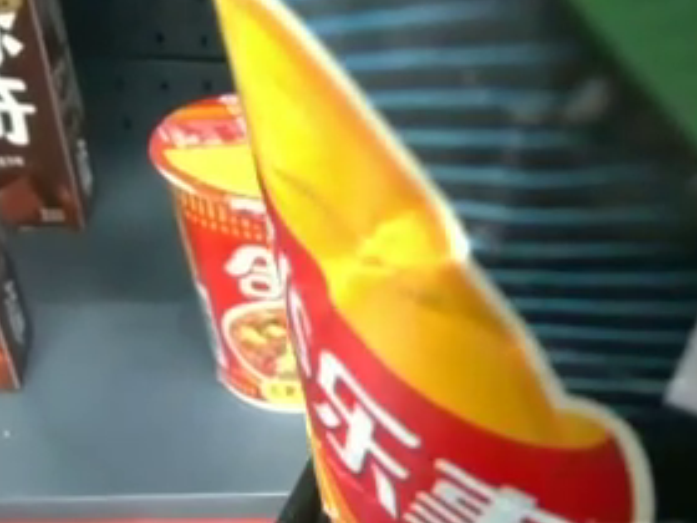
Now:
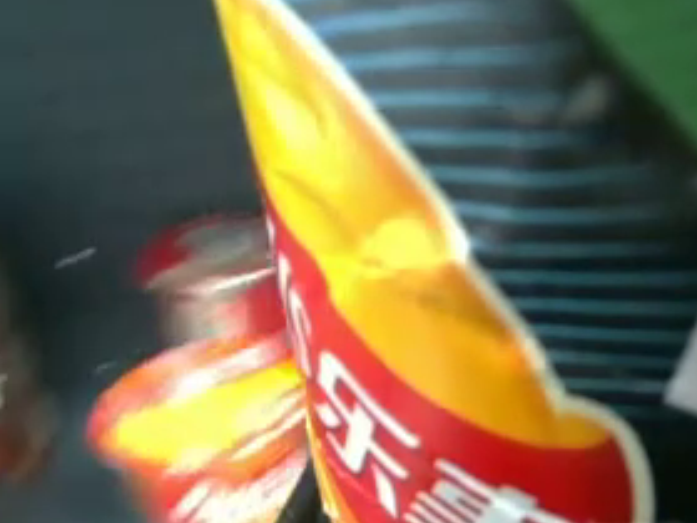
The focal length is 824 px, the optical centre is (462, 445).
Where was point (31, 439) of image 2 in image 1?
[75, 178]
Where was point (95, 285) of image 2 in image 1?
[172, 24]
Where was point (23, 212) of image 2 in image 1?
out of view
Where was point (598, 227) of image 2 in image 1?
on the gripper
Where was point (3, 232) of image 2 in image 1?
out of view
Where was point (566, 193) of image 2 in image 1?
on the gripper
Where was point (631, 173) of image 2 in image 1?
on the gripper
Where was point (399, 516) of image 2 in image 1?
on the gripper
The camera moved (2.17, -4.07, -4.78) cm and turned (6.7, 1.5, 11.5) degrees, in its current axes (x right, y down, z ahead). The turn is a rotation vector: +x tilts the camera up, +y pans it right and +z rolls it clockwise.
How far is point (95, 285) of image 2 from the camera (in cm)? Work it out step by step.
Match in image 1: (172, 24)
Lens distortion: small
Without the rotation = (172, 24) rotated by (-6.7, -1.5, -11.5) degrees = (96, 199)
Disparity in y = 199 - 285 = -86 px
Pixels from centre = 199 - 445 = -246 px
Depth = (focal length * move down - pixels from centre * move ahead) / disparity = (824 * (-4.07) - (-246) * (-4.78)) / (-86) = (-3353.68 - 1175.88) / (-86) = -4529.56 / (-86) = 52.7 cm
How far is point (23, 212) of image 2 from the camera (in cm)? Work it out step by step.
Match in image 1: out of view, so can't triangulate
Depth ≈ 48.4 cm
